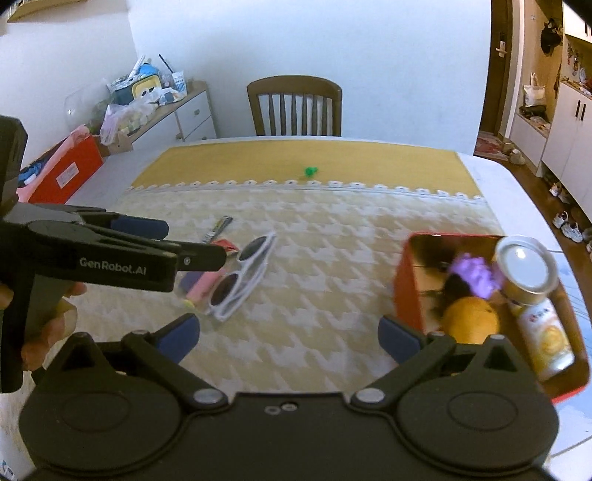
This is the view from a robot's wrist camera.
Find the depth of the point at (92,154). About 597 millimeters from the camera.
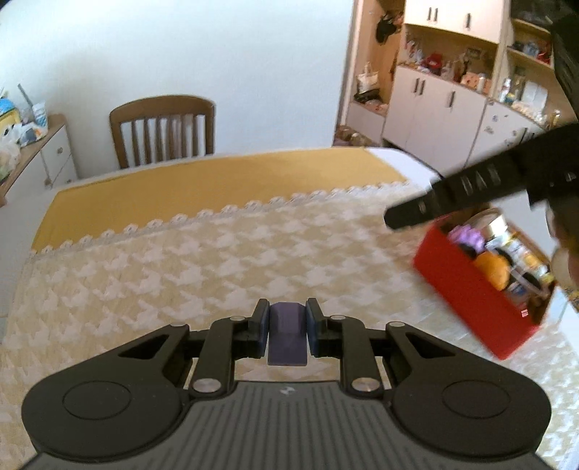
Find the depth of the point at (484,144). About 1518 millimeters from the camera.
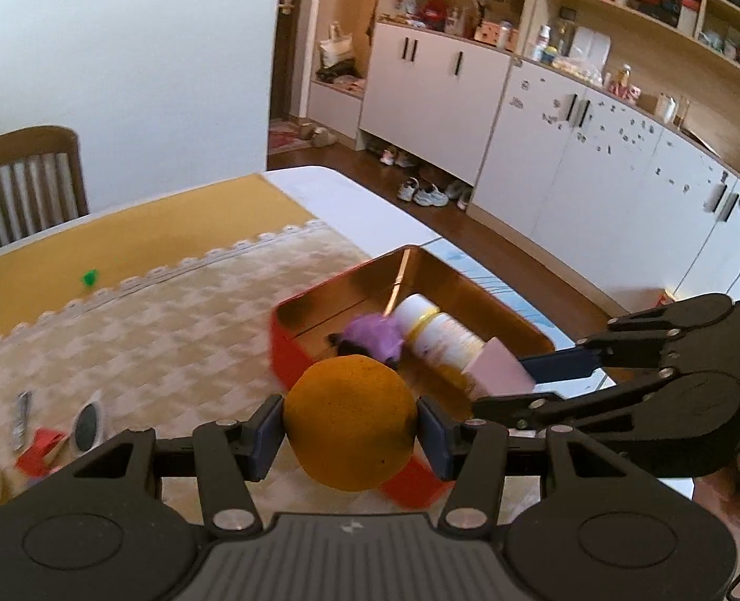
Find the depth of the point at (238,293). About 391 millimeters from the camera.
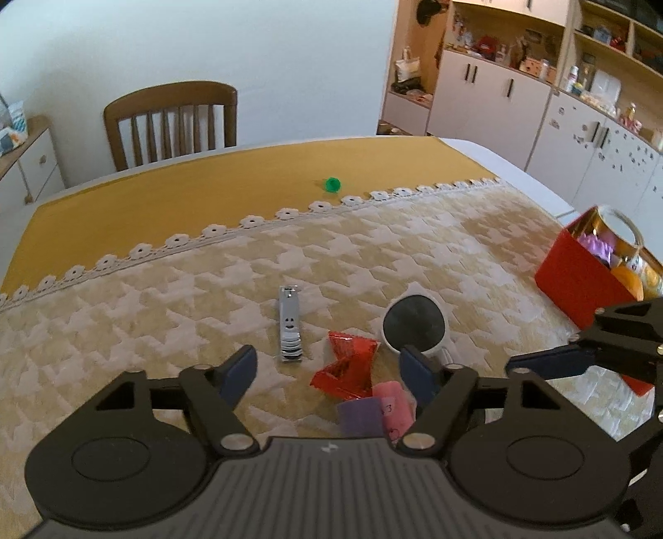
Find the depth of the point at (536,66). About 1383 millimeters from the camera.
